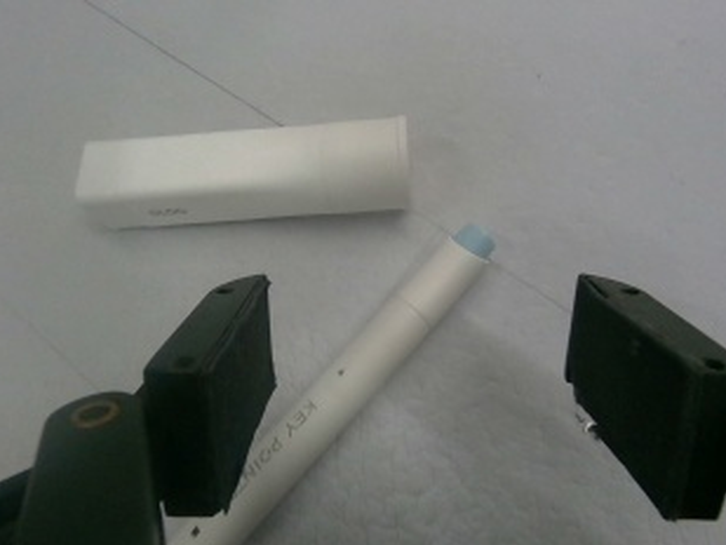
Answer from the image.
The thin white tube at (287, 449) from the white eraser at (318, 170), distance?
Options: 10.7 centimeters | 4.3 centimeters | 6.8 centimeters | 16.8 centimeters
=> 6.8 centimeters
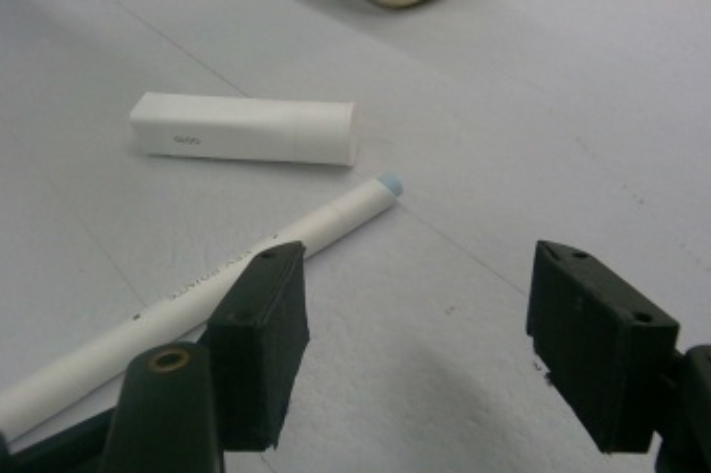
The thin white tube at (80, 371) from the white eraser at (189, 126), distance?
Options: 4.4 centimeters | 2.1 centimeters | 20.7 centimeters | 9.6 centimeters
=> 9.6 centimeters
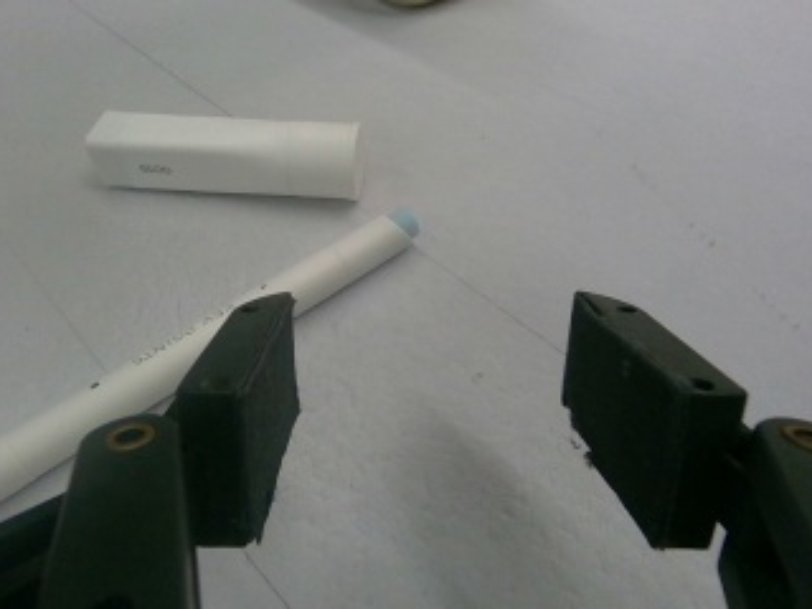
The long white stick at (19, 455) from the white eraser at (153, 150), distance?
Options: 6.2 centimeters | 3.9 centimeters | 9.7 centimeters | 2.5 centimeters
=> 9.7 centimeters
